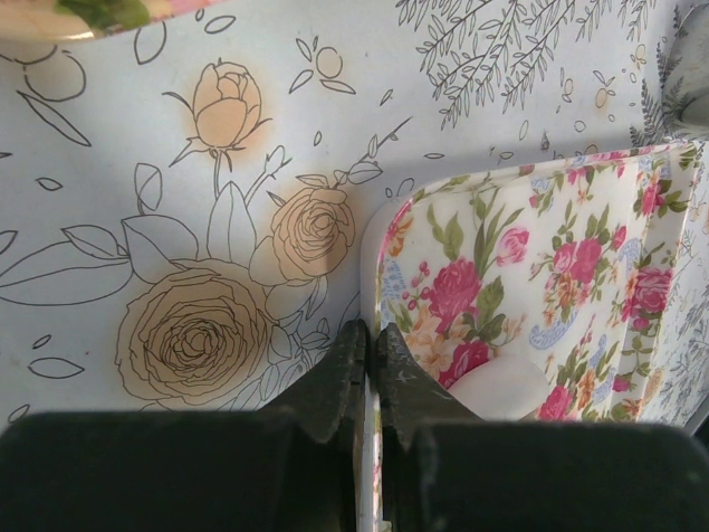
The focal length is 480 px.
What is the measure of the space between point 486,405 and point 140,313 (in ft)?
0.405

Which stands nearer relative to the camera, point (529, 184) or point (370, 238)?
point (370, 238)

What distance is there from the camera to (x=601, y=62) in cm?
19.1

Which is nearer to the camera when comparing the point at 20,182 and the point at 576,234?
the point at 20,182

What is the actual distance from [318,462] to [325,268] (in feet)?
0.312

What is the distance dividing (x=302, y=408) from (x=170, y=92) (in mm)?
71

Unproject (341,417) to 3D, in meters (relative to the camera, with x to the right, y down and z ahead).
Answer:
(-0.002, 0.024, 0.076)

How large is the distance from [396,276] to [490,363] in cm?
6.5

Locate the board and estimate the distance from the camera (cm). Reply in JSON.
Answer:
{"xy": [572, 256], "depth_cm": 21.4}

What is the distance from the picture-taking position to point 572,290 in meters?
0.223

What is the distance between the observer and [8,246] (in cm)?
9.4

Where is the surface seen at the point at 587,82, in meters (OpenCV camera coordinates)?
(0.095, -0.074, 0.190)

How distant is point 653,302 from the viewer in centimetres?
26.6

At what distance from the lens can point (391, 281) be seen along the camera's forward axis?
15.1 cm

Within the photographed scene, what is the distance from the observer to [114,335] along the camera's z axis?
0.110 metres

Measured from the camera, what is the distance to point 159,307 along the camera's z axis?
0.373ft

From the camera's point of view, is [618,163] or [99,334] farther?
[618,163]

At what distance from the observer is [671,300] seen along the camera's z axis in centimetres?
31.9
